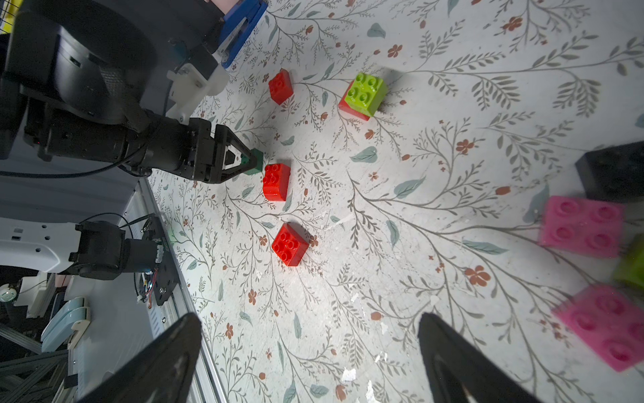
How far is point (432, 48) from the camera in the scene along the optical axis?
247 mm

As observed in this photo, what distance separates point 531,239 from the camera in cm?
16.9

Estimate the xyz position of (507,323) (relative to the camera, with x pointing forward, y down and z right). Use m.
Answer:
(0.167, 0.087, 0.145)

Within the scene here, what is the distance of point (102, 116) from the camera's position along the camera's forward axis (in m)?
0.195

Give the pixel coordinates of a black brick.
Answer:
[613, 170]

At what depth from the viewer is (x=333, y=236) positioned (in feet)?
0.873

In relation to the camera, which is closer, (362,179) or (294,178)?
(362,179)

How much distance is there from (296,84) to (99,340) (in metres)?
0.758

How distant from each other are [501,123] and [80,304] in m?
0.994

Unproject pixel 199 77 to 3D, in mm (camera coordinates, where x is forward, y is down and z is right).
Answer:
(280, -139, -140)

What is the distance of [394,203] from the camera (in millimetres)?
234

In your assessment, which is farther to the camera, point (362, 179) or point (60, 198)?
point (60, 198)

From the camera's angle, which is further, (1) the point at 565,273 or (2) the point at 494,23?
(2) the point at 494,23

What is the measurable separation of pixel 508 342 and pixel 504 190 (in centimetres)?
10.7

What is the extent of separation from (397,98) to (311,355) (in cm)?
28.5

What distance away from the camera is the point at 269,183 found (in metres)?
0.318

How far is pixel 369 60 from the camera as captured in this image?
292mm

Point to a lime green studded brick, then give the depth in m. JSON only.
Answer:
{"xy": [366, 94], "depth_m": 0.235}

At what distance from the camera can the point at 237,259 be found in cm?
35.2
